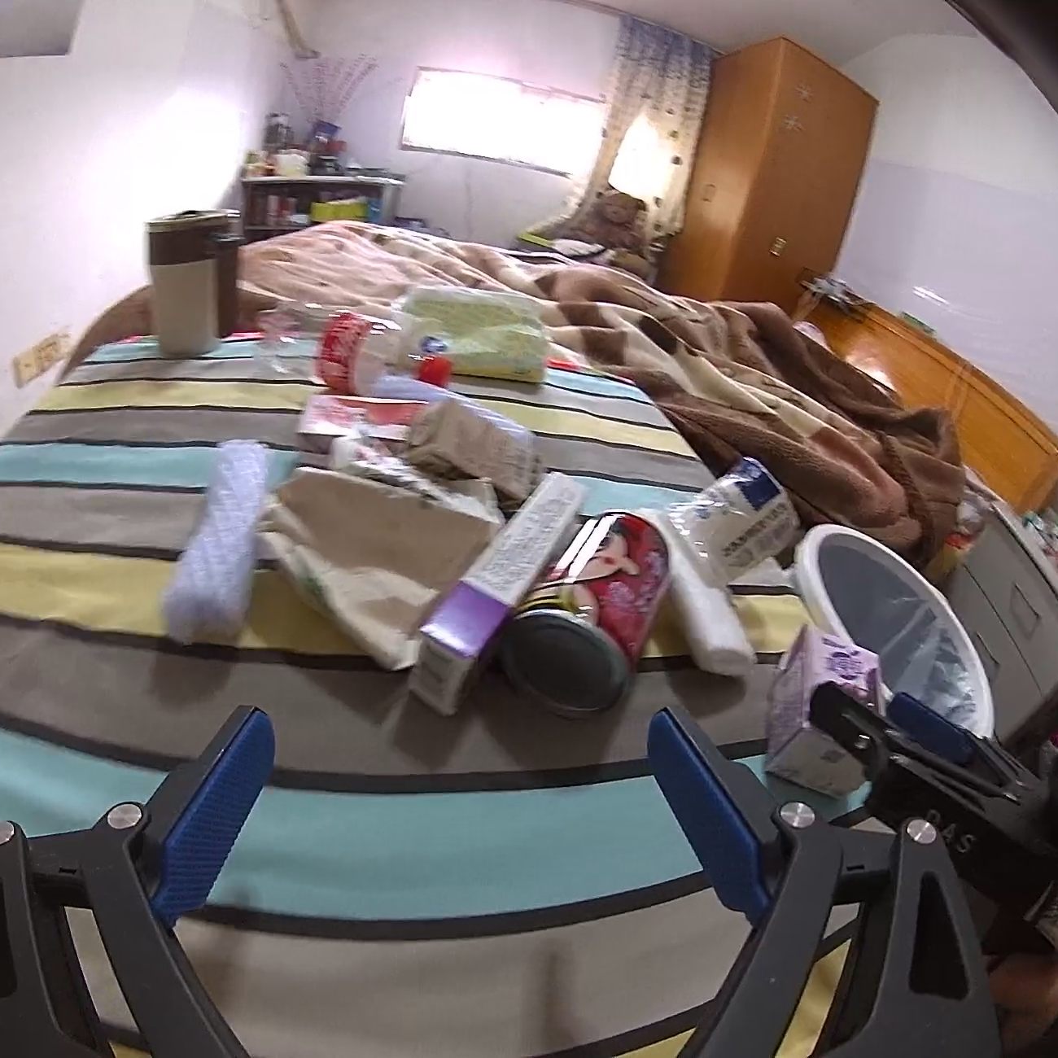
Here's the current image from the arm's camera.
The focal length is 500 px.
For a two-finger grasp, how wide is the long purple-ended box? Looks like 2.3cm.
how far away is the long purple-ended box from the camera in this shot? It's 18.3cm away.
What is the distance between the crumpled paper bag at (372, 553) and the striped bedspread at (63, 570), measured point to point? Roughly 15.9cm.
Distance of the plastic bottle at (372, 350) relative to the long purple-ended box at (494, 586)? 22.5cm or so.
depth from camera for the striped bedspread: I'd estimate 18.7cm.
